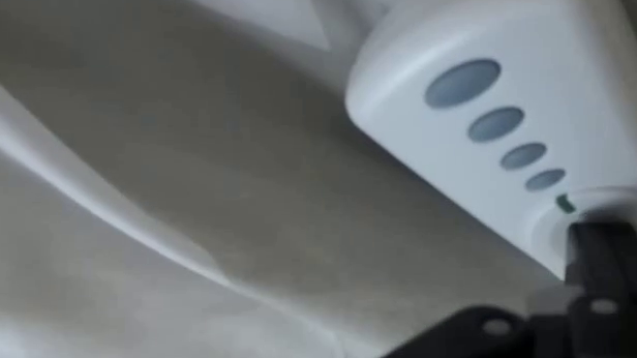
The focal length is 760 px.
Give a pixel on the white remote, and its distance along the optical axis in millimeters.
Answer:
(589,116), 146 millimeters

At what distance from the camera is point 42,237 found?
0.557 feet

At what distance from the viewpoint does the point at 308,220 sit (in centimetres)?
18.2

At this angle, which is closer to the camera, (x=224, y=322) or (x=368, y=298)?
(x=368, y=298)

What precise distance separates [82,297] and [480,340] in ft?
0.33

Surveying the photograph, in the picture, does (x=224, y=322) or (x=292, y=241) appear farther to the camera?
(x=224, y=322)

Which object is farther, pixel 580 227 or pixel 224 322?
pixel 224 322

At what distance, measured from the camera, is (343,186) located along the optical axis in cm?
18.7

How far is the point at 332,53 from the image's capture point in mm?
174

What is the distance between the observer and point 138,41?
0.582ft

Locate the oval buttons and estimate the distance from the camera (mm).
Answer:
(495, 123), 151 mm

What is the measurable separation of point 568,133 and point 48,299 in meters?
0.12

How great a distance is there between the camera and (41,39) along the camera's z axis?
6.94 inches

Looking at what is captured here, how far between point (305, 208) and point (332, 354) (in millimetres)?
78

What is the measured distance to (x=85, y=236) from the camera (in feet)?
0.56

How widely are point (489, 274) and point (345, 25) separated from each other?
0.08m

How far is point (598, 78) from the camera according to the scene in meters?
0.14

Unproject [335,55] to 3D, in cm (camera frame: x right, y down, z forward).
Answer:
(0.4, -2.8, 17.5)

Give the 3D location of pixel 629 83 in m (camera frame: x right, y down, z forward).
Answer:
(0.061, -0.019, 0.143)
